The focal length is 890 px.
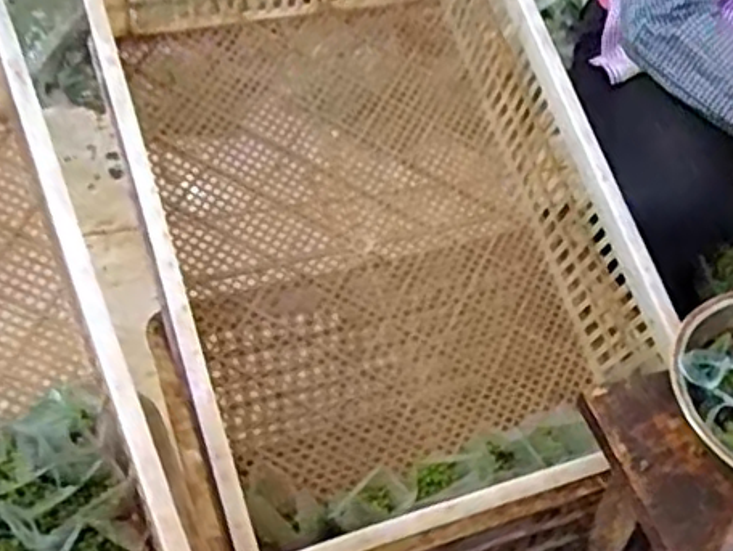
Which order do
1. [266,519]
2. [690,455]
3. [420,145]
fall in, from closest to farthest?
[690,455]
[266,519]
[420,145]

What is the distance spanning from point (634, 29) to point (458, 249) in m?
0.29

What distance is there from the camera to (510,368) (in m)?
0.95

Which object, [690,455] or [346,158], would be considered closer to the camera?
[690,455]

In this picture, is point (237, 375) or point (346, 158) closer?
point (237, 375)

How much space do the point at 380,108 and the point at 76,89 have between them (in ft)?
2.65

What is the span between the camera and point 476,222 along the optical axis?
3.341 ft

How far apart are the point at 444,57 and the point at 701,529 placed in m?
0.72

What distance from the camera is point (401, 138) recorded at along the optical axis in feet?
3.56

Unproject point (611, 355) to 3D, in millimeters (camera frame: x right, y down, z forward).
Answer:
(257, 84, 918)

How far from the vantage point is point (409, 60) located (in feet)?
3.76

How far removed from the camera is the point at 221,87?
107.0 cm

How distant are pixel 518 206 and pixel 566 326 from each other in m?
0.15

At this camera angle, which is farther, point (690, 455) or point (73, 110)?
point (73, 110)

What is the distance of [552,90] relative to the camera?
3.057 ft

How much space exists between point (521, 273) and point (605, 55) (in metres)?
0.28

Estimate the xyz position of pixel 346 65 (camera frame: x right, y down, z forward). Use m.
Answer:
(-0.024, -0.261, 1.128)

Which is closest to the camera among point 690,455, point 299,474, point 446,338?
point 690,455

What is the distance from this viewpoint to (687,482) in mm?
606

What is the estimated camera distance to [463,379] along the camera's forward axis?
94.0cm

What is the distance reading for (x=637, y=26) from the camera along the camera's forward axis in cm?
88.5

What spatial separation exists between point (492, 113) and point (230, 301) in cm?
38.4

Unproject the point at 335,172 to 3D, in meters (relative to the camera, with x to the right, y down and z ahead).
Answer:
(-0.035, -0.116, 1.029)
